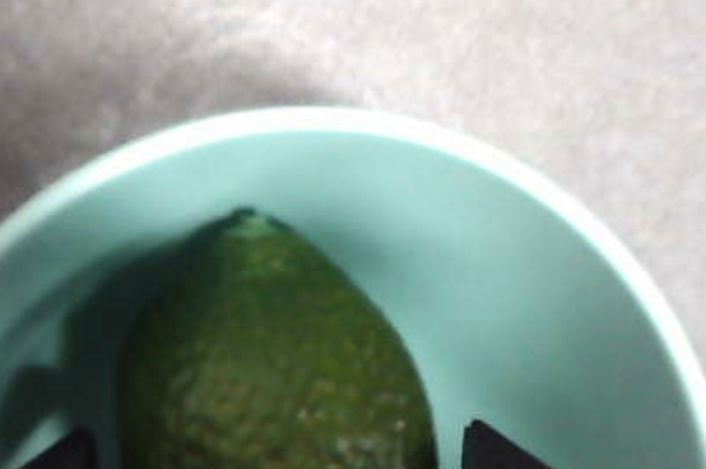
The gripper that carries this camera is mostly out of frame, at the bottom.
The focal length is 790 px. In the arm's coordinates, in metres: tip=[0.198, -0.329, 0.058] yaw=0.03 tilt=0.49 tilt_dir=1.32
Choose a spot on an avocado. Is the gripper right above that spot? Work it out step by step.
Avocado: pixel (279, 440)
Spot straight below the gripper: (289, 447)
Error right in the picture ≈ -0.004 m
Error up in the picture ≈ 0.003 m
Picture right, in the arm's axes = (cos(yaw), sin(yaw)) = (cos(0.03), sin(0.03)) = (1.000, 0.030)
Picture up, in the arm's axes = (-sin(yaw), cos(yaw)) = (-0.030, 1.000)
Move = error right * picture right + error up * picture up = -0.004 * (1.000, 0.030) + 0.003 * (-0.030, 1.000) = (-0.004, 0.003) m
New position = tip + move = (0.198, -0.329) + (-0.004, 0.003) = (0.194, -0.326) m
Length of the move = sqrt((-0.004)^2 + 0.003^2) = 0.005 m
Lined up (within 0.02 m)? 0.005 < 0.02, so yes
